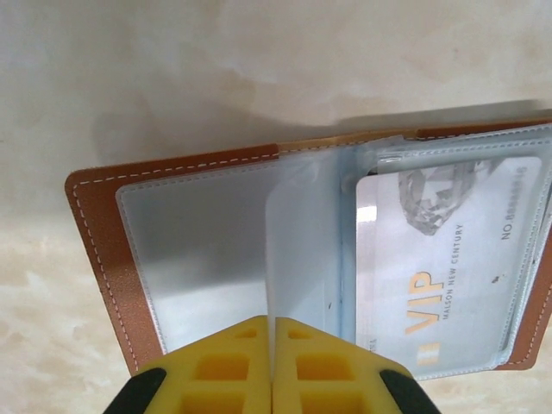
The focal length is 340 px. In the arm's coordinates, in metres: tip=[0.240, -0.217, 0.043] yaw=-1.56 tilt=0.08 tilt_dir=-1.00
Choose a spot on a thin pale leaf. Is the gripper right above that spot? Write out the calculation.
Thin pale leaf: pixel (302, 250)
Spot straight below the gripper: (268, 285)
Gap right in the picture ≈ 0.011 m
Gap up in the picture ≈ 0.013 m
Picture right, in the arm's axes = (cos(yaw), sin(yaw)) = (cos(-1.56), sin(-1.56)) = (0.011, -1.000)
Picture up, in the arm's axes = (-sin(yaw), cos(yaw)) = (1.000, 0.011)
Move = gap right * picture right + gap up * picture up = 0.011 * (0.011, -1.000) + 0.013 * (1.000, 0.011) = (0.013, -0.011) m
Goal = tip + move = (0.240, -0.217) + (0.013, -0.011) = (0.253, -0.228) m
Length of the move = sqrt(0.013^2 + (-0.011)^2) = 0.017 m
Lined up (within 0.02 m)? 0.017 < 0.02, so yes
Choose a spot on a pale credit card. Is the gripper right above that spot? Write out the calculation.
Pale credit card: pixel (448, 267)
Spot straight below the gripper: (268, 285)
Gap right in the picture ≈ 0.059 m
Gap up in the picture ≈ 0.008 m
Picture right, in the arm's axes = (cos(yaw), sin(yaw)) = (cos(-1.56), sin(-1.56)) = (0.011, -1.000)
Picture up, in the arm's axes = (-sin(yaw), cos(yaw)) = (1.000, 0.011)
Move = gap right * picture right + gap up * picture up = 0.059 * (0.011, -1.000) + 0.008 * (1.000, 0.011) = (0.009, -0.059) m
Goal = tip + move = (0.240, -0.217) + (0.009, -0.059) = (0.249, -0.276) m
Length of the move = sqrt(0.009^2 + (-0.059)^2) = 0.060 m
Lined up (within 0.02 m)? 0.060 >= 0.02, so no
